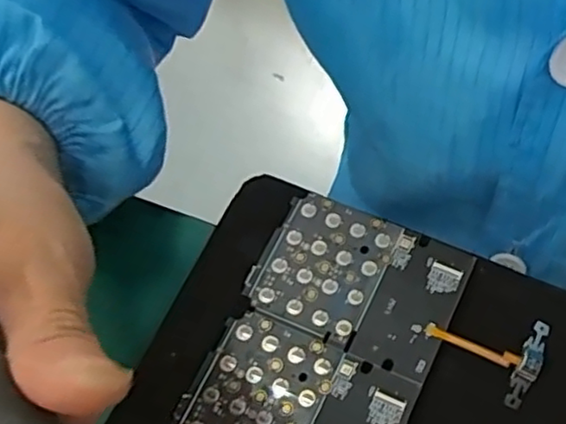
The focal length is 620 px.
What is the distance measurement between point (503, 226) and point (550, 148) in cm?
6.6

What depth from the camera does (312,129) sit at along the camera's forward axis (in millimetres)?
1048

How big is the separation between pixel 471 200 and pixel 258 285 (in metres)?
0.103

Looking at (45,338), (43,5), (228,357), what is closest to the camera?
(45,338)

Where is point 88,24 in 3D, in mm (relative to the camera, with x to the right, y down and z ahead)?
(-75, -75, 292)

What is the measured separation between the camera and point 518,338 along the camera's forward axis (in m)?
0.226

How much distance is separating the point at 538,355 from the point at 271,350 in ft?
0.339

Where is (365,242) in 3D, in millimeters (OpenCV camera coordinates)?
(34, 12, 252)

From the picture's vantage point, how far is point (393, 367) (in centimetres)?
23.0

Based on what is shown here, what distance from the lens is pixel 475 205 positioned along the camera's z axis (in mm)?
278

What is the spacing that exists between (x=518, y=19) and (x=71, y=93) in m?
0.161

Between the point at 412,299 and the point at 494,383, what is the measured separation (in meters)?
0.046

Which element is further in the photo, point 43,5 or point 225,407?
point 43,5

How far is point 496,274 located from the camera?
24.2 centimetres

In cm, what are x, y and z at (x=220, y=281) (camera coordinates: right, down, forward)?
(-2.3, 2.9, 26.3)

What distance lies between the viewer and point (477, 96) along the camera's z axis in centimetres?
22.4

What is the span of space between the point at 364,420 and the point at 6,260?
125 mm

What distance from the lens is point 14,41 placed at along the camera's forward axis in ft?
0.818

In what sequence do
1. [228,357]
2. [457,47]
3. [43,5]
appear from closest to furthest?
[457,47] < [228,357] < [43,5]

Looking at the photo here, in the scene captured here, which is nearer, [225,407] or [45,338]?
[45,338]

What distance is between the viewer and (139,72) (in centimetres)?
29.5

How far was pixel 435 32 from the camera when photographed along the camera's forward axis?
22.1 cm

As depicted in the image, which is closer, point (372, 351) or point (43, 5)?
point (372, 351)
